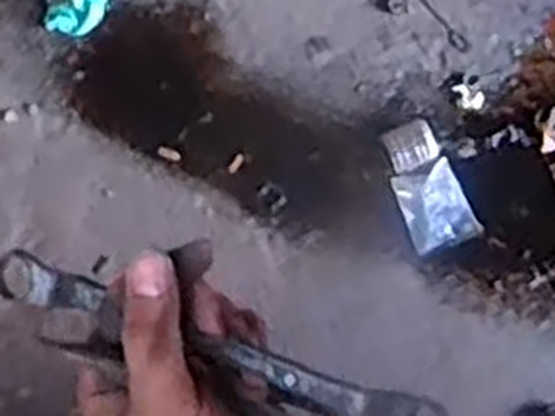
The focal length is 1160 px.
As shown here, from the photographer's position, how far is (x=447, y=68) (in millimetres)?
1738

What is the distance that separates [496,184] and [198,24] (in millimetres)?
511

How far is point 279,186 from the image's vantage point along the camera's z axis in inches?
67.79

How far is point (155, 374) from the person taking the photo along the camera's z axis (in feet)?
1.500

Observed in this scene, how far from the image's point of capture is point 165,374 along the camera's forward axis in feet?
1.502

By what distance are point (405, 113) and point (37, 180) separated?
55.4cm

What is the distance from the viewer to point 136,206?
172.5 centimetres

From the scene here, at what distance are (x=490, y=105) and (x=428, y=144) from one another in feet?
0.375

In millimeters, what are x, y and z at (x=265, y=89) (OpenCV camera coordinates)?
(-17, -176, 1746)

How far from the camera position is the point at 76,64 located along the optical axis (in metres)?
1.789

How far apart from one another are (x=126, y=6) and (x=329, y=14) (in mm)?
311

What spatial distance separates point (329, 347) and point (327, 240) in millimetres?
155

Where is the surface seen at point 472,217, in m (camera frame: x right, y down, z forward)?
(0.286, 0.014, 1.687)

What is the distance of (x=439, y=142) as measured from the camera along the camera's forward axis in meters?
1.702

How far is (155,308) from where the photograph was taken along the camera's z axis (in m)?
0.462

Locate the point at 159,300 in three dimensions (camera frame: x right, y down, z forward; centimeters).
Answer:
(-4.7, 3.7, 46.3)

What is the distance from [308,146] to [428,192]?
191mm

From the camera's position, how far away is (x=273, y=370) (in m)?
0.494
